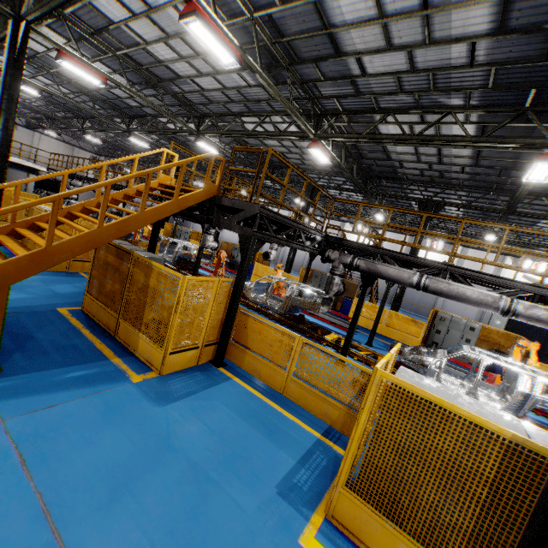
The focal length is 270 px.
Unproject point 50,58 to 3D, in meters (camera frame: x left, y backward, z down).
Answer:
(11.33, -13.92, -10.94)

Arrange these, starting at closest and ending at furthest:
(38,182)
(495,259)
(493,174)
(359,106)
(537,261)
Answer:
(495,259) < (359,106) < (493,174) < (537,261) < (38,182)

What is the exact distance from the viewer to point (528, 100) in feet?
25.0

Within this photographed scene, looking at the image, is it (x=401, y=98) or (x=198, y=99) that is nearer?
(x=401, y=98)

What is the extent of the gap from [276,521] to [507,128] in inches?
494

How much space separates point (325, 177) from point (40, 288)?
1866 centimetres

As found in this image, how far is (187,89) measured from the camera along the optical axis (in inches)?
512

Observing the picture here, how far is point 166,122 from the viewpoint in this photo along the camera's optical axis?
56.3 feet

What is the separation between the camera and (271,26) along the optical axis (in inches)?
304

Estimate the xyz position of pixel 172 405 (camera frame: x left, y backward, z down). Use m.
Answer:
(1.90, -5.13, 2.46)

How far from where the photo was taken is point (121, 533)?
9.68 feet

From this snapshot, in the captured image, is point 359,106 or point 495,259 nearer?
point 495,259

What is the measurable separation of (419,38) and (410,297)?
88.3 ft

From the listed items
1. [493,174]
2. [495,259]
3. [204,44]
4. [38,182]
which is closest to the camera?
[204,44]

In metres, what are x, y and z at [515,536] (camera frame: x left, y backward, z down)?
(-2.54, -2.89, 2.77)

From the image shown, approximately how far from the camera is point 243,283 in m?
6.87

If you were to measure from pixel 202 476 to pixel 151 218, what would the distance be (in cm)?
503

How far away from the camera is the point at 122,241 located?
8266 millimetres

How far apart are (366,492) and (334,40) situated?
1011 centimetres

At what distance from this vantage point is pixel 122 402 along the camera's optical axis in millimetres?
4852

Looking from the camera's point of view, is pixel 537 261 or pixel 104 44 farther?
pixel 537 261

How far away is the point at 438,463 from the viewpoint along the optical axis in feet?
10.4

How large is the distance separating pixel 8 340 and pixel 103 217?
10.7ft
